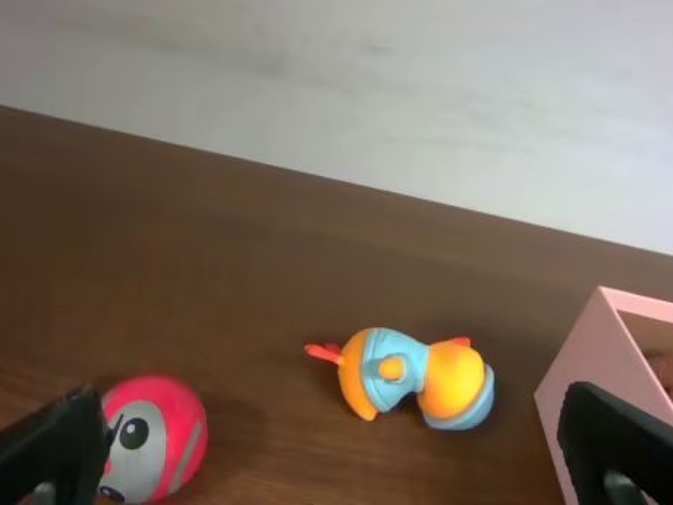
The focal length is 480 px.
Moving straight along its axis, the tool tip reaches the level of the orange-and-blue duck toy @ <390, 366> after 0.150 metres.
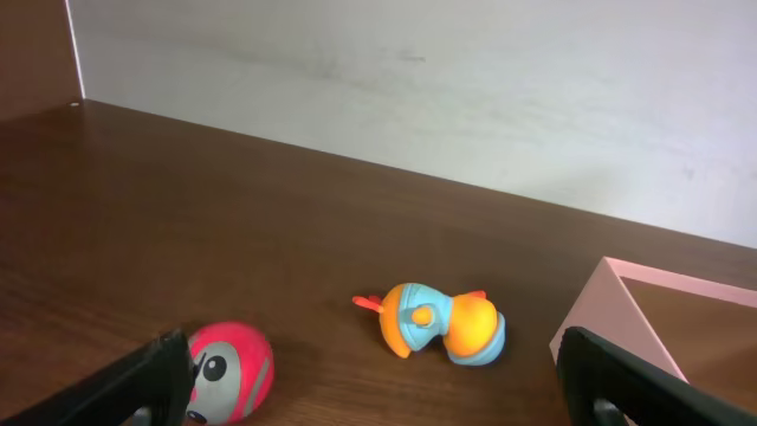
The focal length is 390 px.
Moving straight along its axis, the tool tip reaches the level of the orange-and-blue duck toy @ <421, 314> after 0.150 metres.
